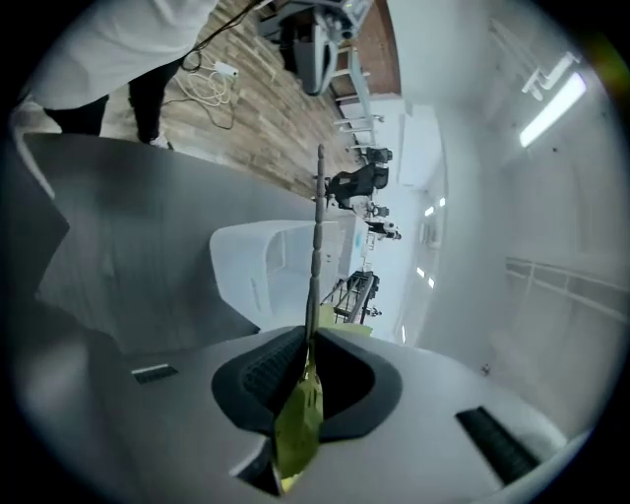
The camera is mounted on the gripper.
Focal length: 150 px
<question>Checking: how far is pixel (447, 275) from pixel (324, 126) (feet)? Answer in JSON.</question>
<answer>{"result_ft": 12}</answer>
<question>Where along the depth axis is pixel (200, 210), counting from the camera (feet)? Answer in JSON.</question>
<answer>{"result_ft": 1}</answer>
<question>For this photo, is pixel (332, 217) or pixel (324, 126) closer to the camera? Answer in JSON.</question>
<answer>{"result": "pixel (332, 217)"}</answer>
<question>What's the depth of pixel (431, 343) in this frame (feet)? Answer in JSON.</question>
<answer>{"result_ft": 7}</answer>
